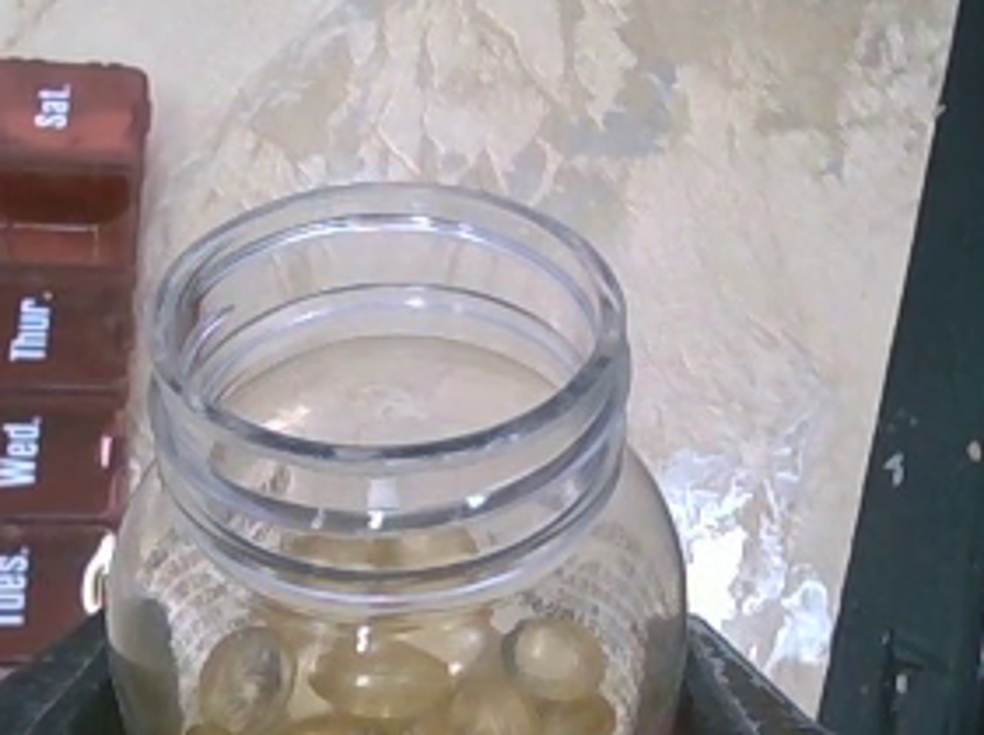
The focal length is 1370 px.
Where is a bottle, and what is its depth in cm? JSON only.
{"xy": [397, 610], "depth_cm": 10.2}
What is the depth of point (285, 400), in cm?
10.9
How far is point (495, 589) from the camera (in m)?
0.10
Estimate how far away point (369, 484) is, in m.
0.10
